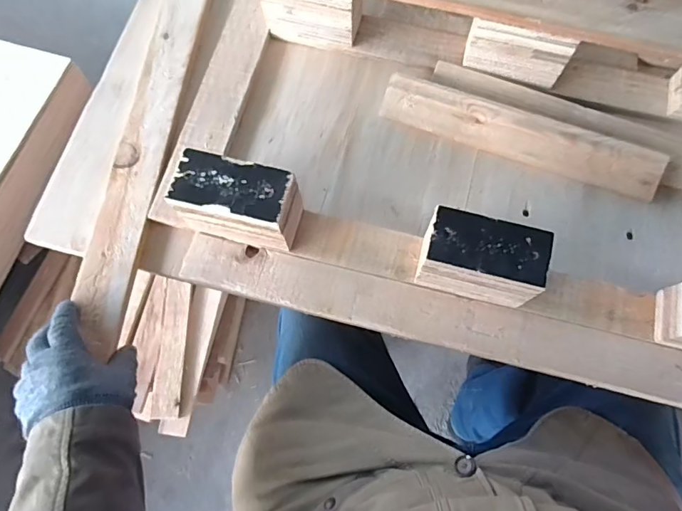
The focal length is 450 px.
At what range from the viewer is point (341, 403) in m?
0.521

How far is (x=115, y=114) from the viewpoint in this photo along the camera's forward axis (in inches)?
23.35

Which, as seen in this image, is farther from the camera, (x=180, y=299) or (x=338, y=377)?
(x=180, y=299)

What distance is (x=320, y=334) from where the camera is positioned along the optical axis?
592 mm

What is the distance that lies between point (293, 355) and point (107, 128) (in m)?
0.374

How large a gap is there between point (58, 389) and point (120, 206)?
0.701 feet

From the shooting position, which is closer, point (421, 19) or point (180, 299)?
point (421, 19)

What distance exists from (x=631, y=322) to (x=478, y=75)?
35.0 centimetres

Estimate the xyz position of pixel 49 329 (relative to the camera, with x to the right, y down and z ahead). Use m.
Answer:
(-0.296, 0.075, 0.477)

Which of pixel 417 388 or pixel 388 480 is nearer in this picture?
pixel 388 480

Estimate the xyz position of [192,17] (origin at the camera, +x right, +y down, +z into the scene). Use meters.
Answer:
(-0.200, -0.322, 0.622)

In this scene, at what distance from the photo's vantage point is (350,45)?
1.968ft

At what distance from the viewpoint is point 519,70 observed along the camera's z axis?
1.827 ft

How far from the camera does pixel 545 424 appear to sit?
1.754ft

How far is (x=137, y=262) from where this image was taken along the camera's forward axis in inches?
21.05

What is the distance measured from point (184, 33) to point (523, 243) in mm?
514

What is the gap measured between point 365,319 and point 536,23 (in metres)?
0.377

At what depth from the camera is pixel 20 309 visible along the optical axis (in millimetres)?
1088

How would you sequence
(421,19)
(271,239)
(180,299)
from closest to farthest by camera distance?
(271,239), (421,19), (180,299)

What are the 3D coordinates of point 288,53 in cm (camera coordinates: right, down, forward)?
(-7.0, -27.2, 61.4)

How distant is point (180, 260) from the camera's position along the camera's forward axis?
1.754ft

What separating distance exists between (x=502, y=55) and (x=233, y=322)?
0.780 m

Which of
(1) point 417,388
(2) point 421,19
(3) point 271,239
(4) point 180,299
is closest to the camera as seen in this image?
(3) point 271,239
